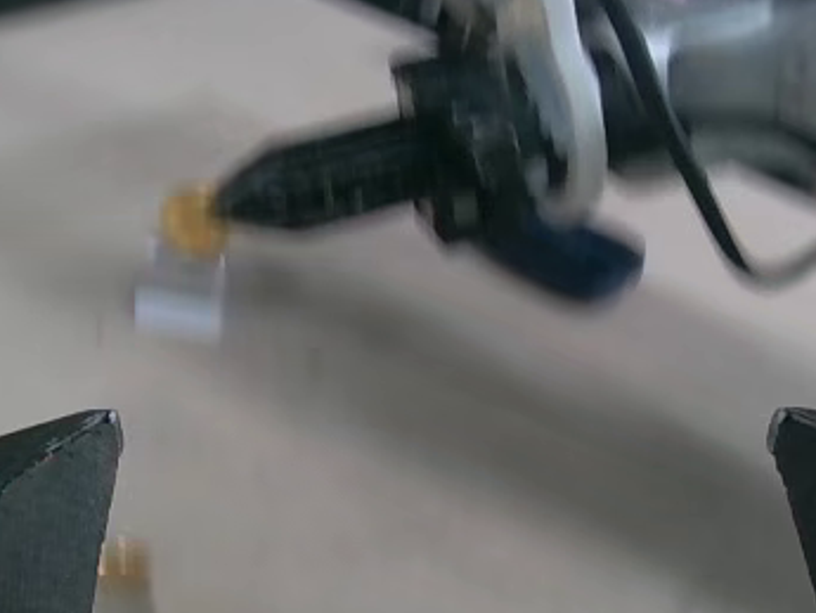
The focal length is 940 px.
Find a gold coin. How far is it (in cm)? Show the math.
Pixel: (190, 230)
Endpoints: (162, 221), (223, 221)
Size in pixels = 223 - 162 = 61 px
Real size ≈ 2.0 cm
Depth = focal length × real size / size in pixels = 940 × 2.0 / 61 = 30.8 cm
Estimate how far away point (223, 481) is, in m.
0.257
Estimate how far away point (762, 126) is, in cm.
29.8
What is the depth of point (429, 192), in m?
0.305
